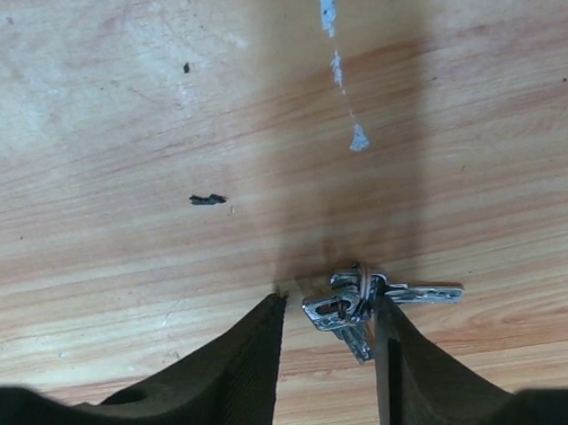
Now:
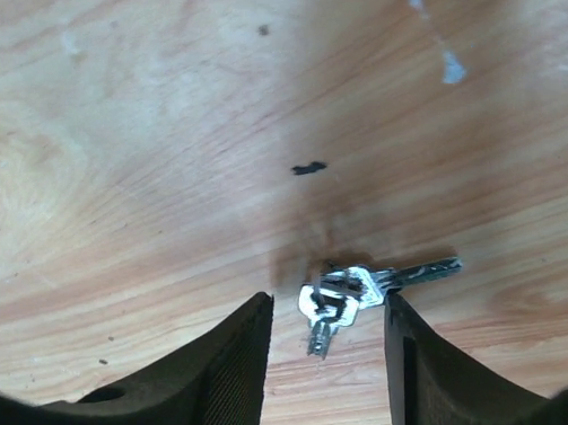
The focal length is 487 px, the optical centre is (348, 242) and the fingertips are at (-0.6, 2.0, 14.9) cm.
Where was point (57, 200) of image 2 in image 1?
out of view
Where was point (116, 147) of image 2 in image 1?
out of view
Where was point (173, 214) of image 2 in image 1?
[41, 222]
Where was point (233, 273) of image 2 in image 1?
[100, 287]
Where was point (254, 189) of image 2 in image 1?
[143, 211]
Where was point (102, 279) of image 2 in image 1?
out of view
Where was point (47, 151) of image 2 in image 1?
out of view
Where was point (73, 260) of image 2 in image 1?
out of view
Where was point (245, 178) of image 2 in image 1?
[136, 199]
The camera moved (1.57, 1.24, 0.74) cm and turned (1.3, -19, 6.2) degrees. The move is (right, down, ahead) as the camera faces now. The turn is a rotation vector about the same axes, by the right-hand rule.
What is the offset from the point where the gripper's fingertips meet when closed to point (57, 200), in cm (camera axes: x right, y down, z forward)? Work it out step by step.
Same point in image 1: out of view, so can't triangulate
Depth ≈ 14.7 cm
Right of the camera = (x - centre x) * depth / focal length = (57 - 348) * 14.7 / 487 = -8.8 cm
Down from the camera = (y - centre y) * depth / focal length = (200 - 242) * 14.7 / 487 = -1.3 cm
Offset = (right, down, depth) - fingertips = (-8.8, -1.3, 14.7) - (-0.6, 2.0, 14.9) = (-8.2, -3.3, -0.2) cm
Is that point where the fingertips would close? no
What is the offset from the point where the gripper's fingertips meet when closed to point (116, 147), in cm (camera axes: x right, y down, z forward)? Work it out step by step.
Same point in image 1: out of view, so can't triangulate
Depth ≈ 13.0 cm
Right of the camera = (x - centre x) * depth / focal length = (116 - 348) * 13.0 / 487 = -6.2 cm
Down from the camera = (y - centre y) * depth / focal length = (147 - 242) * 13.0 / 487 = -2.5 cm
Offset = (right, down, depth) - fingertips = (-6.2, -2.5, 13.0) - (-0.6, 2.0, 14.9) = (-5.6, -4.5, -1.9) cm
Is that point where the fingertips would close? no
